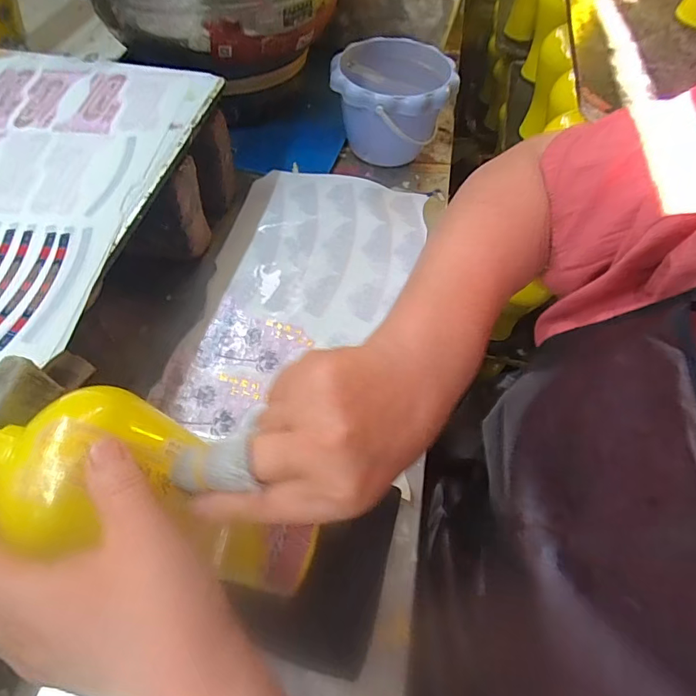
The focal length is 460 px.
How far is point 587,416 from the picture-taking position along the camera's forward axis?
0.242m

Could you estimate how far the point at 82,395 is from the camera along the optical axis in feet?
0.874

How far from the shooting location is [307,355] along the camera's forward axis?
24.5cm

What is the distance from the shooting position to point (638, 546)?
20.8 centimetres

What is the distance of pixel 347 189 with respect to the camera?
23.24 inches

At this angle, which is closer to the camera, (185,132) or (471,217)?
(471,217)

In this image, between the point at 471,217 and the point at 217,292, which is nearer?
the point at 471,217

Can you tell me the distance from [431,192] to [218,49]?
0.306 m

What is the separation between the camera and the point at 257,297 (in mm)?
497

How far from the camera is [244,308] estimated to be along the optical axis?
48.9 cm

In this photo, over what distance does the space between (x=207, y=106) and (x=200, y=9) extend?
11.5 cm

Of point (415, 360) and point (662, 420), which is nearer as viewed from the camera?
point (662, 420)

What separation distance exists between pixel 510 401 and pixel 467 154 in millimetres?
873

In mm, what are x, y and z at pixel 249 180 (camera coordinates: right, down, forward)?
(-133, -227, 613)

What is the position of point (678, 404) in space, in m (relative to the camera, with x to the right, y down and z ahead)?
(0.139, 0.023, 0.199)

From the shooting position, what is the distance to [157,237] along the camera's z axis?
514 mm

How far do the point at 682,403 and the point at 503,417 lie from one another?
0.110 metres

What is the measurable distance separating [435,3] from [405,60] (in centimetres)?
16.2

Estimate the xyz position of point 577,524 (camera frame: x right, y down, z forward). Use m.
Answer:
(0.112, 0.086, 0.234)

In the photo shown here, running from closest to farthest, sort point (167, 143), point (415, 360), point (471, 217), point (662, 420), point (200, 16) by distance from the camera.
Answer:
point (662, 420) < point (415, 360) < point (471, 217) < point (167, 143) < point (200, 16)

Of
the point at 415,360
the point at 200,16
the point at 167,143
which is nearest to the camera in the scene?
the point at 415,360

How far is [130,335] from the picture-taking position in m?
0.470

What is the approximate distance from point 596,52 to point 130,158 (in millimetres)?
530
